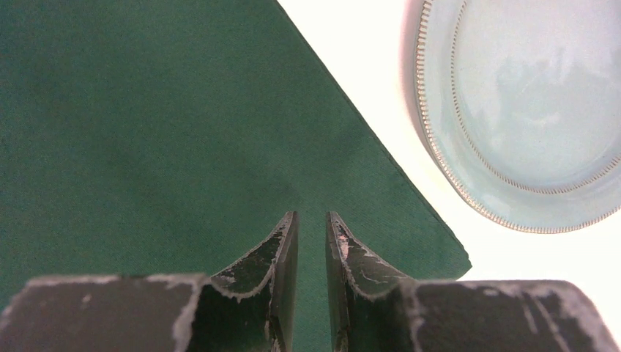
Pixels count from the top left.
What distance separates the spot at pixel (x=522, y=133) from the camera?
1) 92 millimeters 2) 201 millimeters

2

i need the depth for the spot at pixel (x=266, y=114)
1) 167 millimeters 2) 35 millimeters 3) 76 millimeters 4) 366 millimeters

1

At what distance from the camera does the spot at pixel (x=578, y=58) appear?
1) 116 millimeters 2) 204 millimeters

2

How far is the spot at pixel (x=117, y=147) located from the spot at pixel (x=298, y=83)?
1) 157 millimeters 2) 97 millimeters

2

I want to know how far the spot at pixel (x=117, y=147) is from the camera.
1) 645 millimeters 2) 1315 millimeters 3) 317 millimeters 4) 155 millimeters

4

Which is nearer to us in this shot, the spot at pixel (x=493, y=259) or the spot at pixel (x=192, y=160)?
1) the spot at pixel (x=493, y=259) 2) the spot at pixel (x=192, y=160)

2

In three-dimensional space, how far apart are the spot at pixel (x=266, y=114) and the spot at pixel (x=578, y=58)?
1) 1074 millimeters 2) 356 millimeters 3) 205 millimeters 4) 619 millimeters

3

